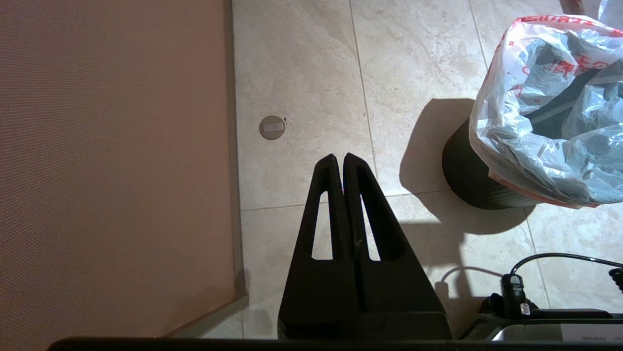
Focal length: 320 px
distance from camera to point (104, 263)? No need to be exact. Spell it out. twenty-seven centimetres
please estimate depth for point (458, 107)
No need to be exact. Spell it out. seventy-three centimetres
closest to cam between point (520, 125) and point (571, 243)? point (520, 125)
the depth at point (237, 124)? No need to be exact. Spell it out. seventy-two centimetres
